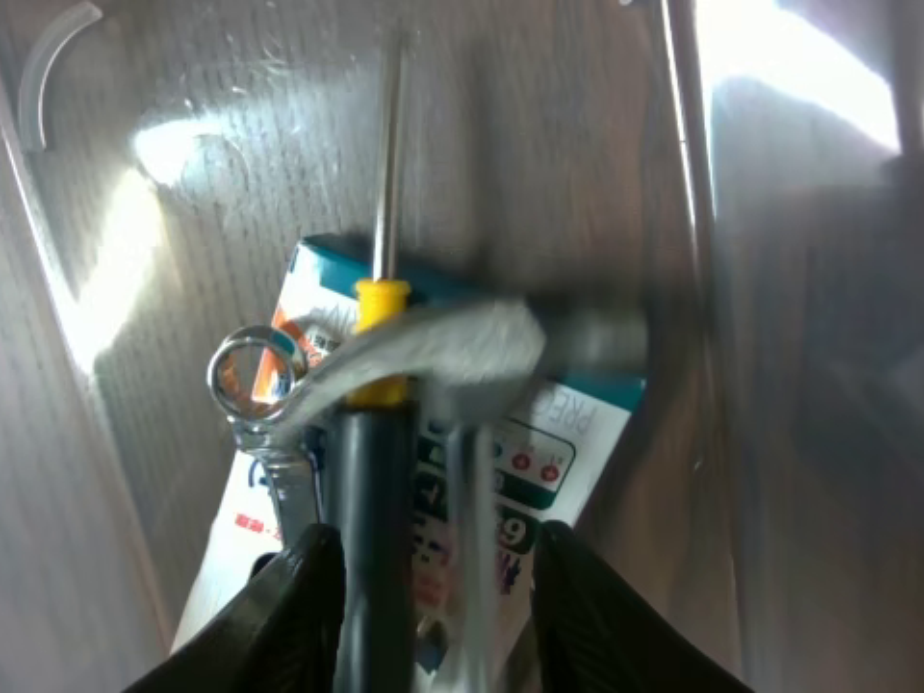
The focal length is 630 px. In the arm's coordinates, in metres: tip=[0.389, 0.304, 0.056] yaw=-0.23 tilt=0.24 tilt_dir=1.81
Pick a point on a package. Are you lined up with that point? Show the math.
Package: pixel (555, 439)
Going straight down, the gripper lands at: (441, 496)
Gap right in the image ~ 0.021 m
Gap up in the image ~ 0.012 m
Image right, in the arm's axes = (cos(yaw), sin(yaw)) = (cos(-0.23), sin(-0.23)) = (0.974, -0.228)
Image up, in the arm's axes = (-sin(yaw), cos(yaw)) = (0.228, 0.974)
Move = gap right * image right + gap up * image up = 0.021 * (0.974, -0.228) + 0.012 * (0.228, 0.974) = (0.023, 0.007) m
New position = tip + move = (0.389, 0.304) + (0.023, 0.007) = (0.412, 0.311) m
Length of the move = sqrt(0.023**2 + 0.007**2) = 0.024 m
Lined up (within 0.02 m)? 0.024 >= 0.02, so no
